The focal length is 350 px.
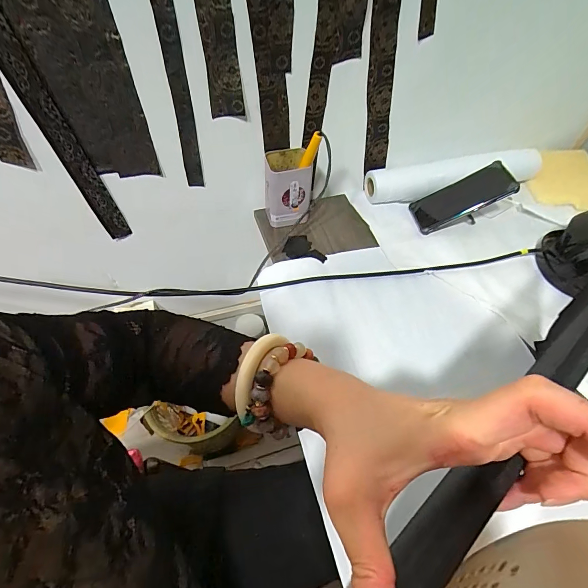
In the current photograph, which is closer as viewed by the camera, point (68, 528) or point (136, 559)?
point (68, 528)

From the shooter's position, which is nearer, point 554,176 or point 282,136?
point 282,136

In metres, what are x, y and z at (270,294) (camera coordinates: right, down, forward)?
(-0.038, 0.000, 0.569)

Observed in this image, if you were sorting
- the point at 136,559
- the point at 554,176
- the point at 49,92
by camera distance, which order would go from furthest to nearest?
the point at 554,176, the point at 49,92, the point at 136,559

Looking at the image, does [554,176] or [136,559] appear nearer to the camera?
[136,559]

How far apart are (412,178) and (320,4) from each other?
325mm

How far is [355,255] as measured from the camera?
603mm

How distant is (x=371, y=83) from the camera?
1.833ft

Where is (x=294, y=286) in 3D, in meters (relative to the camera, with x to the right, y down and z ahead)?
(0.001, -0.012, 0.566)

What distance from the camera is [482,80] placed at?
64.1 centimetres

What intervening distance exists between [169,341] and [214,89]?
0.423 metres

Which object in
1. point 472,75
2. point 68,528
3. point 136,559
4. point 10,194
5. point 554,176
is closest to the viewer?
point 68,528

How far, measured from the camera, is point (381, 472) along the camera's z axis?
0.172m

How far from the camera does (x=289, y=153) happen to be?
1.933 feet

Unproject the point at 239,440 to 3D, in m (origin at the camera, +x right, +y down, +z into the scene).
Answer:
(-0.167, 0.450, 1.085)

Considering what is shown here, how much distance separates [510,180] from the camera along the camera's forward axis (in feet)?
1.936

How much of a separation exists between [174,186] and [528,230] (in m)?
0.653

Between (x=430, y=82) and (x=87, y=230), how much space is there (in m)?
0.643

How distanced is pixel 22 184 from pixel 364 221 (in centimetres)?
55.8

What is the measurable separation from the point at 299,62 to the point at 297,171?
146 mm

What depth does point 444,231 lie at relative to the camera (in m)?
0.651

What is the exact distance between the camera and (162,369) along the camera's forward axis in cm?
29.6

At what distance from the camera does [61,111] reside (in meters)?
0.469
